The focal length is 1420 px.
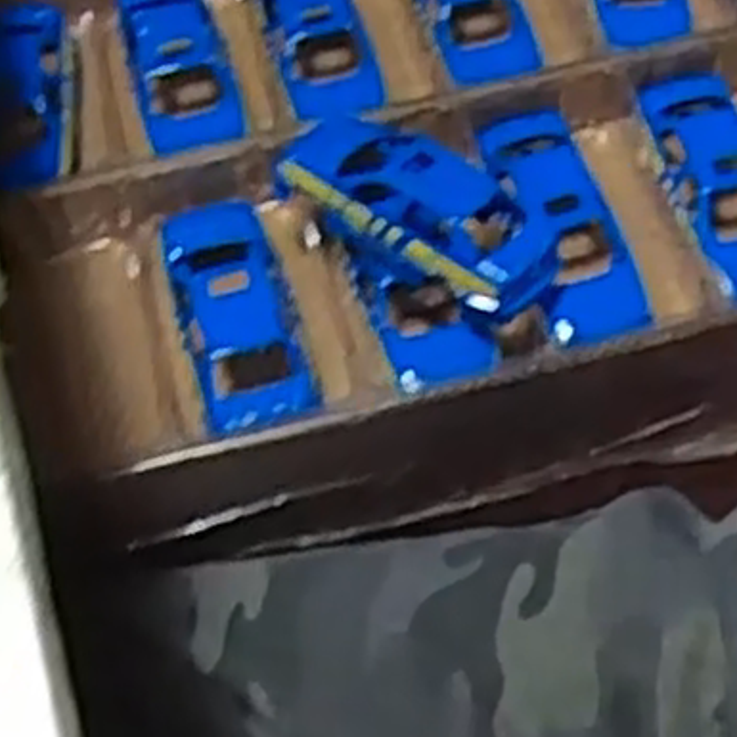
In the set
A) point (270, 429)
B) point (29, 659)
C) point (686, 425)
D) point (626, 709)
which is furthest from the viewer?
point (686, 425)

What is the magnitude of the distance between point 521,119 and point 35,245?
24.1cm

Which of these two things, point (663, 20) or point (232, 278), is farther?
point (663, 20)

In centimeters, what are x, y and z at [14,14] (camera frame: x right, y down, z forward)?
(-17.6, -17.6, 70.8)

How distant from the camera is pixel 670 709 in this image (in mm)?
503

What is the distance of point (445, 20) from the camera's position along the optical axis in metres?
0.740

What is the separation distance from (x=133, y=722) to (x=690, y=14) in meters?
0.433

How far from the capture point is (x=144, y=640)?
585 mm

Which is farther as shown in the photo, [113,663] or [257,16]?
[257,16]

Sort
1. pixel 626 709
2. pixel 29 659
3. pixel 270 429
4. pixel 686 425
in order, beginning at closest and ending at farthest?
pixel 29 659 < pixel 626 709 < pixel 270 429 < pixel 686 425

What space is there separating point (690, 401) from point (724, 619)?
0.150 metres

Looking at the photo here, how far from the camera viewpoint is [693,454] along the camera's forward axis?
68.2cm

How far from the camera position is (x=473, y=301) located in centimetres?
59.0

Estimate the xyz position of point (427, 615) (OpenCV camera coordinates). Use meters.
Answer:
(0.023, 0.094, 0.551)

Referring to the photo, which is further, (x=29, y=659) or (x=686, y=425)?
(x=686, y=425)

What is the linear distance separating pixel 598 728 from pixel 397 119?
0.287 m

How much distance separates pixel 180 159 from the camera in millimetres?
646

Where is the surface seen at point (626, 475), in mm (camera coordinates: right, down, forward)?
(124, 51, 679)

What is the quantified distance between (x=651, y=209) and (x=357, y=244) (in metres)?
0.147

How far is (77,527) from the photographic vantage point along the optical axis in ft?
1.982

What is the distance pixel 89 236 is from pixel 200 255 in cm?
8.2

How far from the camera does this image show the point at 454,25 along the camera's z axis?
74.3 cm

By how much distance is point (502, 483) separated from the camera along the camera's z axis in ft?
2.163
